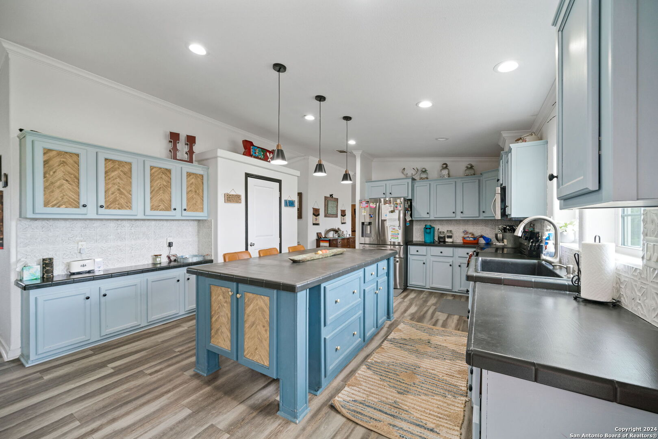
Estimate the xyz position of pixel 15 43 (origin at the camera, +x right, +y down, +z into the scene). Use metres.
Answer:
(-2.69, -1.50, 2.37)

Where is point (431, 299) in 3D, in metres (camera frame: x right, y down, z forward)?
(1.68, 1.32, 4.56)

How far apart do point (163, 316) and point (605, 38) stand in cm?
406

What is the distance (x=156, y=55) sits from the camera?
242 centimetres

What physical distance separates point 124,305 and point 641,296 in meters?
3.92

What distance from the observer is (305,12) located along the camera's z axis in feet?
6.11

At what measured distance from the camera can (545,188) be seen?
9.93ft

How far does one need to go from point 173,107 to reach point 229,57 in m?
1.66

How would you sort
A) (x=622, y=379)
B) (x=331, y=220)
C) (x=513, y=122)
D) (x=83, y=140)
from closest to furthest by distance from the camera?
(x=622, y=379) < (x=83, y=140) < (x=513, y=122) < (x=331, y=220)

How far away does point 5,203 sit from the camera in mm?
2490

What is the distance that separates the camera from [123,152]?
2.97 m

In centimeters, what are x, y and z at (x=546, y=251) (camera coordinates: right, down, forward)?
(202, 30, 256)

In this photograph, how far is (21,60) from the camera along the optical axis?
247 cm

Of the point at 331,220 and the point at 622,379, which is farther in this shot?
the point at 331,220

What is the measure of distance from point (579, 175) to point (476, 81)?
234cm

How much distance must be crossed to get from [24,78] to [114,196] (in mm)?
1216

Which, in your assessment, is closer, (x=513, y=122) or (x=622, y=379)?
(x=622, y=379)

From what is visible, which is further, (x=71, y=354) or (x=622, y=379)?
(x=71, y=354)

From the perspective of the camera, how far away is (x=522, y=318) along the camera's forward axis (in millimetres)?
1135

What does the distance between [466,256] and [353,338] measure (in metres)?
3.17

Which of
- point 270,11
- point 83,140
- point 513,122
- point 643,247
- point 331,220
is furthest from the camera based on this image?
point 331,220

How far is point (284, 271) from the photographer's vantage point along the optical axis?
2154 millimetres

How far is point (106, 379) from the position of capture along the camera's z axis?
219 cm
